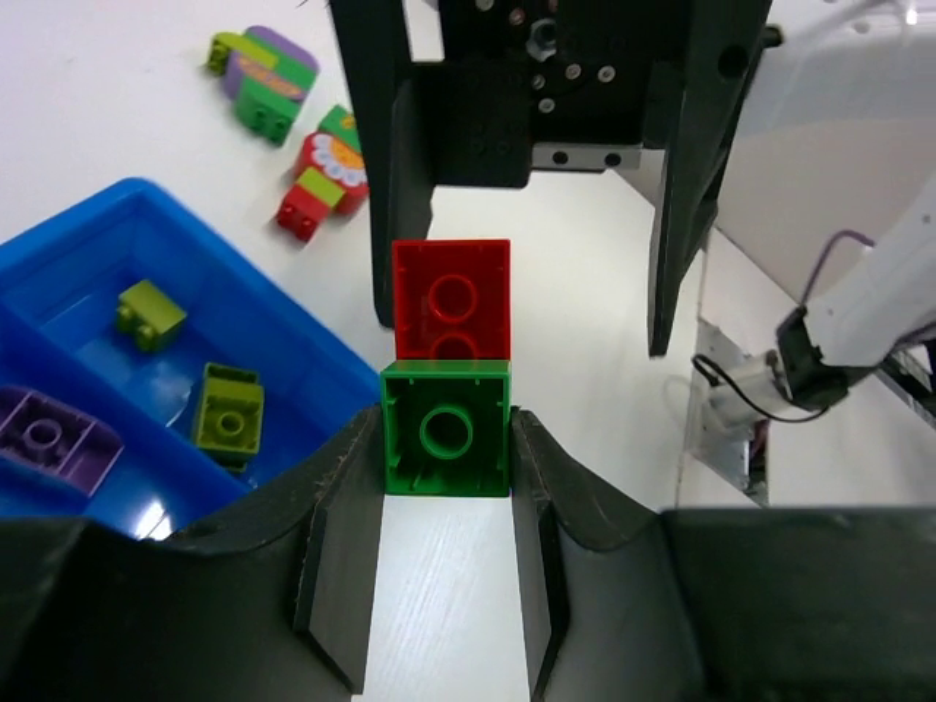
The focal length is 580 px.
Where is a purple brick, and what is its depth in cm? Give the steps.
Position in the image: (50, 439)
Edge pixels: (39, 473), (66, 406)
Apparent size = √((66 - 39)² + (473 - 406)²) = 72 px
Actual size ≈ 3.3 cm
Depth = focal length × actual size / apparent size = 580 × 3.3 / 72 = 26.6 cm
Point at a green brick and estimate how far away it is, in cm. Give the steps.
Position in the image: (446, 408)
Edge pixels: (446, 361), (446, 495)
Apparent size = 495 - 361 = 134 px
Actual size ≈ 3.3 cm
Depth = focal length × actual size / apparent size = 580 × 3.3 / 134 = 14.3 cm
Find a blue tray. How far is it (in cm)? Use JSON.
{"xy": [66, 271], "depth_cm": 29.9}
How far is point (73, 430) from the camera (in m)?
0.279
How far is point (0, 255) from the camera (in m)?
0.254
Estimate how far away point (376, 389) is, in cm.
33.2
